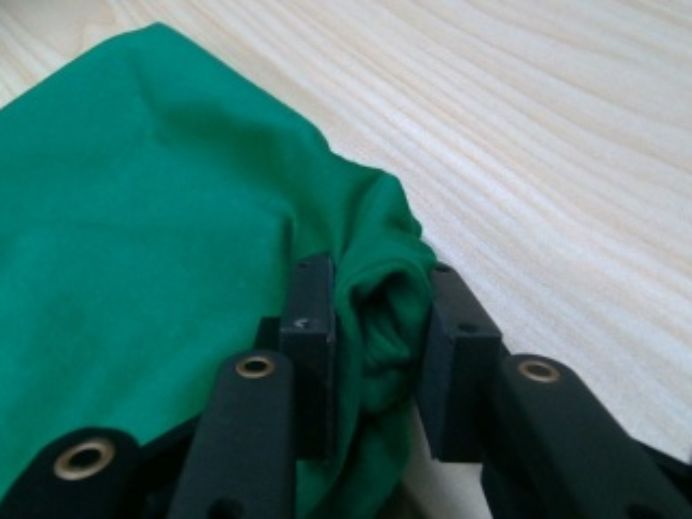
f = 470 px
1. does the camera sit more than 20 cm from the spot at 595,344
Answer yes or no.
no
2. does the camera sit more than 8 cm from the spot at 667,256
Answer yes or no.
yes
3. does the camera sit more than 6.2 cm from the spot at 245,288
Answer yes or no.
yes
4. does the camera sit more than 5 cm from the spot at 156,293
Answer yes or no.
yes
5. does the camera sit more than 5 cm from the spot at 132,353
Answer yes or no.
yes
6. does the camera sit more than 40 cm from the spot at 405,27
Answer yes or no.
no
